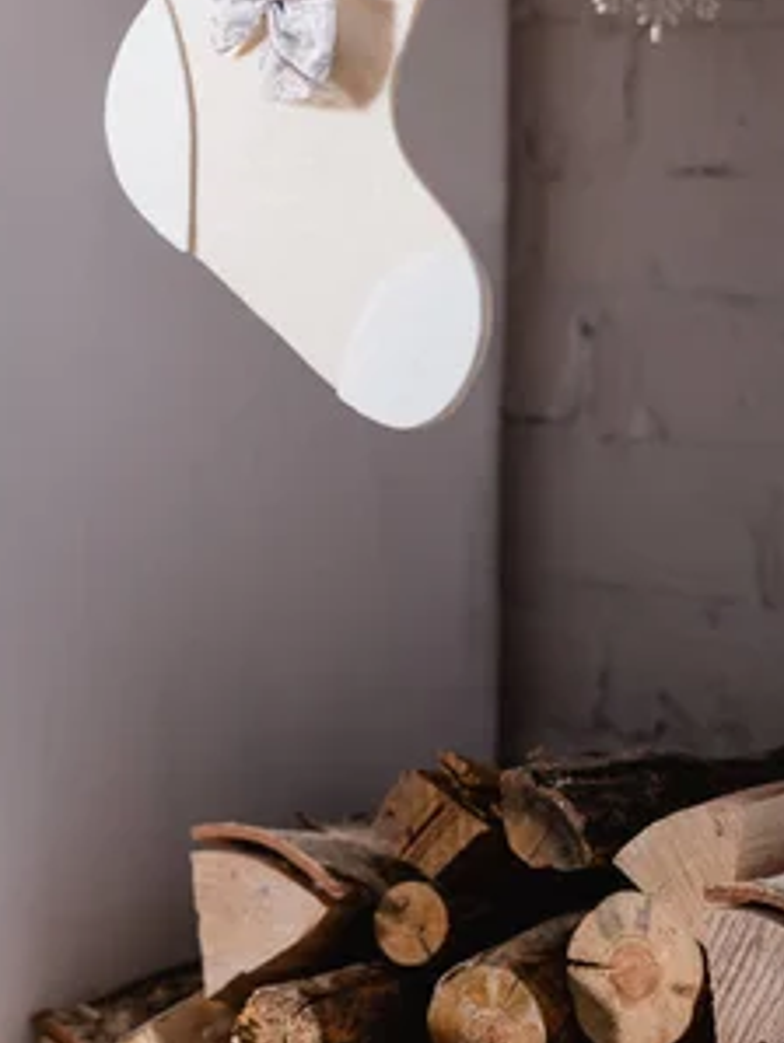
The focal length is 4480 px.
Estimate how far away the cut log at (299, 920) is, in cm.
181.2
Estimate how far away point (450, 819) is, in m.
1.813
